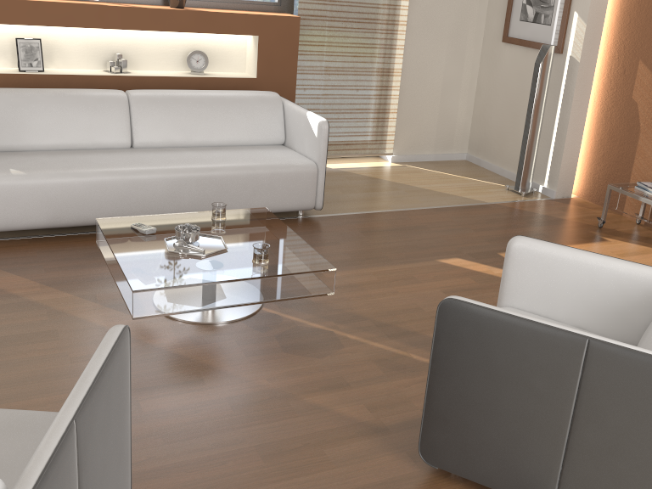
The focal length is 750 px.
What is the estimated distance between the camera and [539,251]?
112 inches

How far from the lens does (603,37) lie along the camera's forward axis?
5.61 meters

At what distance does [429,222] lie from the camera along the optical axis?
510 cm

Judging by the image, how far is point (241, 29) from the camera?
5.52m

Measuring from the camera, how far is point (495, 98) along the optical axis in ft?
21.2

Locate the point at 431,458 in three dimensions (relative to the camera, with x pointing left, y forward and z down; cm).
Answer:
(-35, 251, 71)

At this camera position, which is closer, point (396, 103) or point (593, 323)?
point (593, 323)

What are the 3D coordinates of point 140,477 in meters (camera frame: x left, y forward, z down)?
(0.59, 2.44, 0.74)

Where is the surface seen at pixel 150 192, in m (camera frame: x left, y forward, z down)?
(1.02, 4.42, -0.31)

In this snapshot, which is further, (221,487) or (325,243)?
(325,243)

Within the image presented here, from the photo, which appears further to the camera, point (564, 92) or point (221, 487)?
point (564, 92)

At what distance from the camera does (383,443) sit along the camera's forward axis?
8.85 feet

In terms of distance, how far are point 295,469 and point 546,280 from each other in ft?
3.86

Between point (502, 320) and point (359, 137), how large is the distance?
168 inches

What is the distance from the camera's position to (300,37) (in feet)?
19.1

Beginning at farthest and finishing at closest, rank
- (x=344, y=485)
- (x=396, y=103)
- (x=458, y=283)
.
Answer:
(x=396, y=103) > (x=458, y=283) > (x=344, y=485)

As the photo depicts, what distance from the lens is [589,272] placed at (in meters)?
2.77

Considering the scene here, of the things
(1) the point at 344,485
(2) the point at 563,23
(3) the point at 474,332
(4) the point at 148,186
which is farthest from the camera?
(2) the point at 563,23

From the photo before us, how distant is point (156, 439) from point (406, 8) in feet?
14.8

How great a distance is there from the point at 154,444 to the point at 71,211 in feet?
6.75

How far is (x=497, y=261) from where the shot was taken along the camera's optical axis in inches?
177

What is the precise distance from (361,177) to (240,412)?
3481mm

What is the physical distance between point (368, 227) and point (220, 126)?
1215mm
